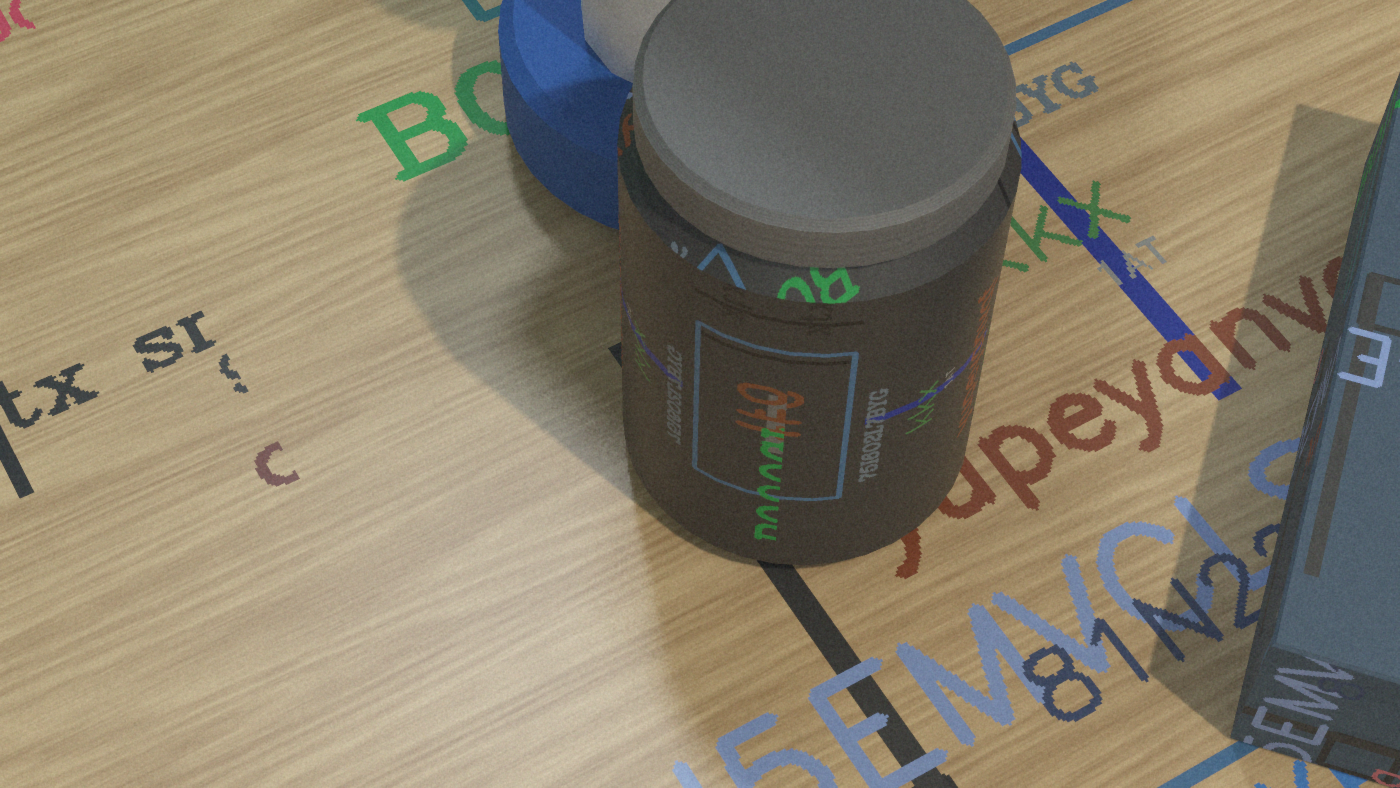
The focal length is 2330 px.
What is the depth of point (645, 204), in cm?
47.4
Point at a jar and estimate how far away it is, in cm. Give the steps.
Location: (810, 264)
Edge pixels: (620, 282), (998, 282)
Size in pixels = 998 - 620 = 378 px
Real size ≈ 8.1 cm
Distance = focal length × real size / size in pixels = 2330 × 8.1 / 378 = 49.9 cm
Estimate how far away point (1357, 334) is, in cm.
53.8
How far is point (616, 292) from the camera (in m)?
0.598
